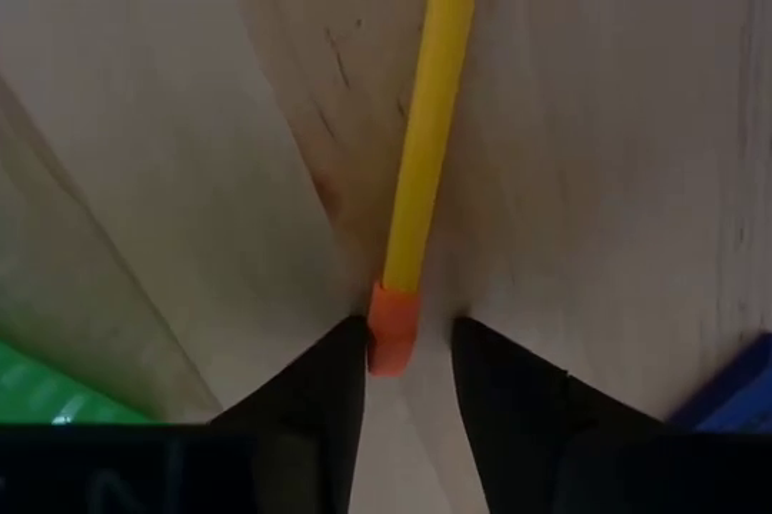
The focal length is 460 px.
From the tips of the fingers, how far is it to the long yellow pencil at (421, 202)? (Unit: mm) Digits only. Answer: 40
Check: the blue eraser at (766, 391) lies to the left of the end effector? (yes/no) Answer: no
